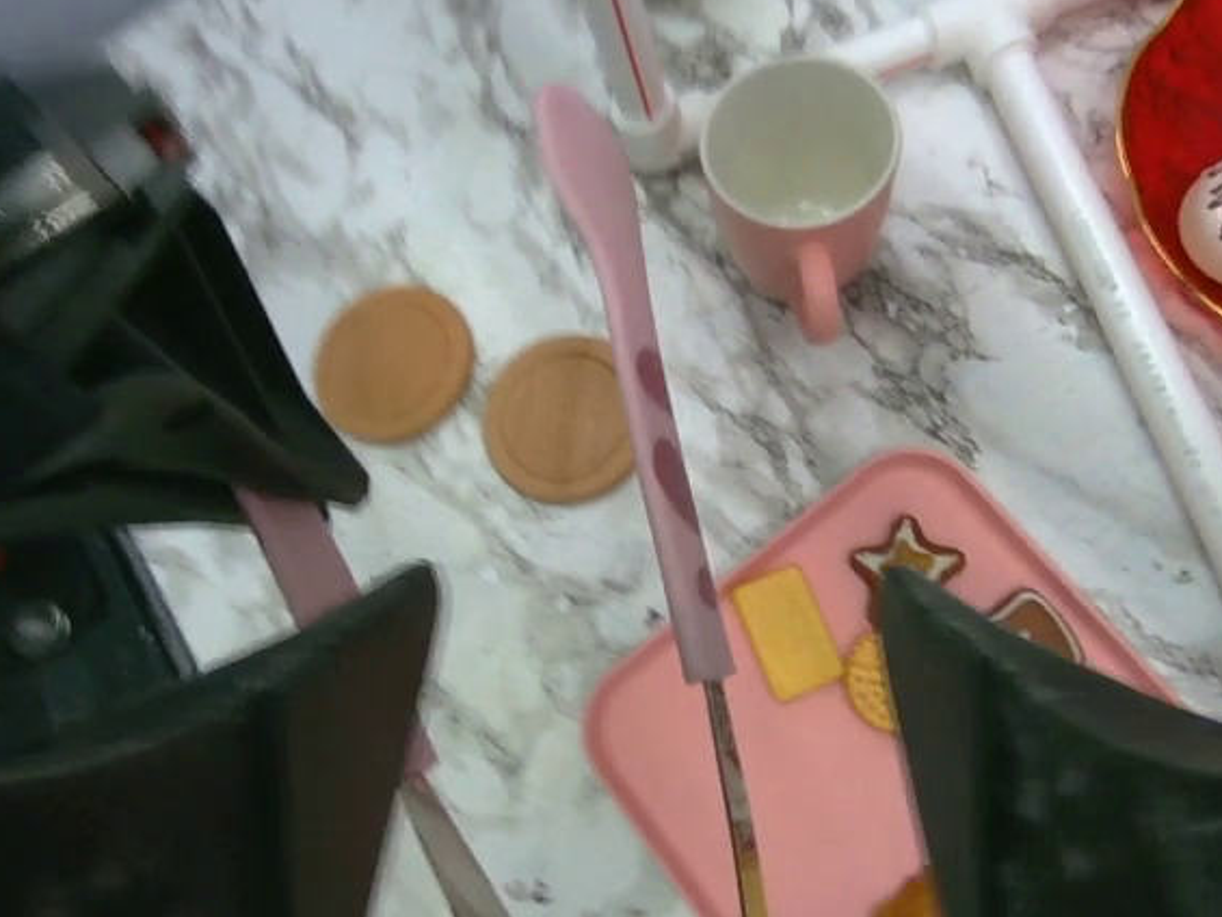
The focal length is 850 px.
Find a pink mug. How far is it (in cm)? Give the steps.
Location: (803, 133)
Opposite edges: (757, 291), (828, 62)
Apparent size = √((828 - 757)² + (291 - 62)²) = 240 px
Actual size ≈ 10.7 cm
Depth = focal length × actual size / apparent size = 850 × 10.7 / 240 = 37.9 cm
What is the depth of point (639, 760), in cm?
39.6
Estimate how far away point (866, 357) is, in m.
0.43
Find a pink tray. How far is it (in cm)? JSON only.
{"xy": [838, 829], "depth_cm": 37.6}
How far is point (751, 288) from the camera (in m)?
0.45
